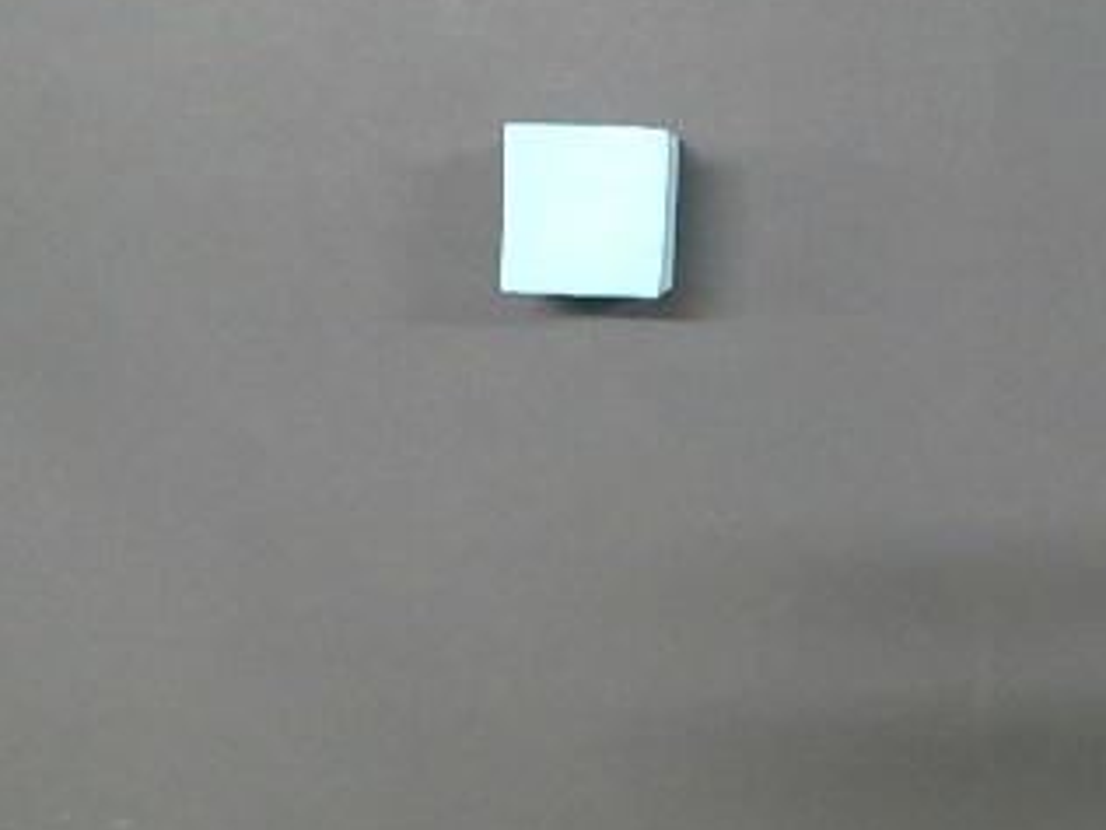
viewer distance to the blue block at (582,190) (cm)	47.9
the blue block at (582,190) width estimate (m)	0.060
